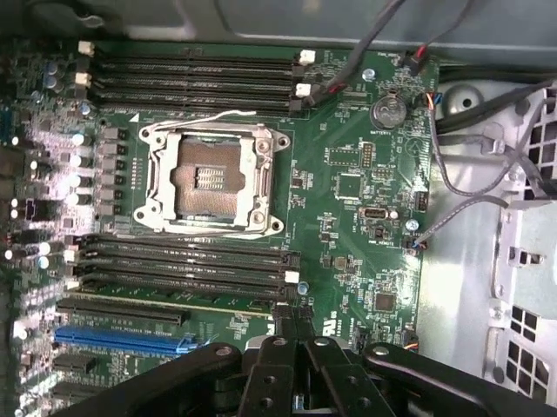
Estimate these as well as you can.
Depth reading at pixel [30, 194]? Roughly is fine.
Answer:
24 cm
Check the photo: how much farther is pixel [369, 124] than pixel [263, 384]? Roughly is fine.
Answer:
14 cm
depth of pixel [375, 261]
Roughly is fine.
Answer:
22 cm
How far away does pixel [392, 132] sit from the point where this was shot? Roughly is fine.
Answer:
22 cm
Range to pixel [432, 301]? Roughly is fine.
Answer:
24 cm
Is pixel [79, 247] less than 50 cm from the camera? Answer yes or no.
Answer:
yes
